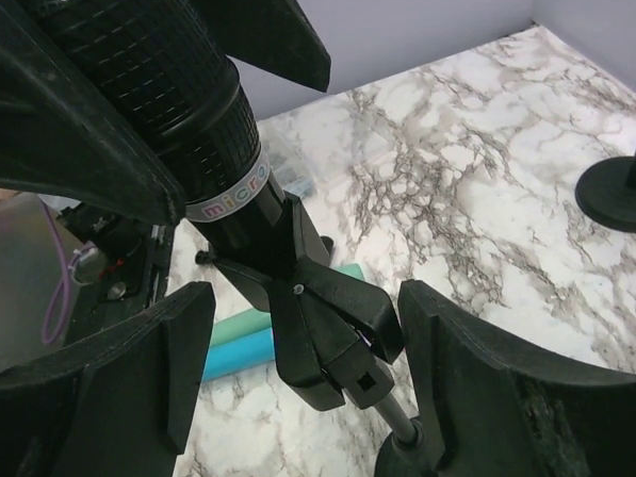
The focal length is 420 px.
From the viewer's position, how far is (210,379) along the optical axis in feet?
1.556

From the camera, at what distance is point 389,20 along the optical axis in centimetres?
74.8

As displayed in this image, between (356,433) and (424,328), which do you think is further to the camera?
(356,433)

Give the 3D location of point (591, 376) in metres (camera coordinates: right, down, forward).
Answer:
(0.042, 0.021, 0.062)

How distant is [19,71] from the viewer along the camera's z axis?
8.7 centimetres

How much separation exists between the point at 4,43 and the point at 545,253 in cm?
49.7

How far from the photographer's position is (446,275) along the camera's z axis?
19.00 inches

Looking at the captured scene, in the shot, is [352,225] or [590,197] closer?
[590,197]

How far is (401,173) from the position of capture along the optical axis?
60.9 centimetres

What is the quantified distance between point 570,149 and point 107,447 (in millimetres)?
616

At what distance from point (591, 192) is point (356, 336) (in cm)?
45.1

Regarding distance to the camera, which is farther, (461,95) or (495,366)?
(461,95)

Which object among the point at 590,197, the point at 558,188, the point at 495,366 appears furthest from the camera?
the point at 558,188

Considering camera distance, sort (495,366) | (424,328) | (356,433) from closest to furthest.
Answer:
1. (495,366)
2. (424,328)
3. (356,433)

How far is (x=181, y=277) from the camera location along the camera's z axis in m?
0.610

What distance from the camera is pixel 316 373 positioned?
0.153 metres

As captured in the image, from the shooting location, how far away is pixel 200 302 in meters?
0.131

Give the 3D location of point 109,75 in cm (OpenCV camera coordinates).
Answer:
(-5.4, -4.2, 10.7)

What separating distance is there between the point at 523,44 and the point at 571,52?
8.3 centimetres

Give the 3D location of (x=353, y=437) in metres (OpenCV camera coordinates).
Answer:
(0.034, 0.192, 0.404)

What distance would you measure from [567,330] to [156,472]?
419 mm

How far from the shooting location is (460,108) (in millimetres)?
661

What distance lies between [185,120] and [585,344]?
420mm
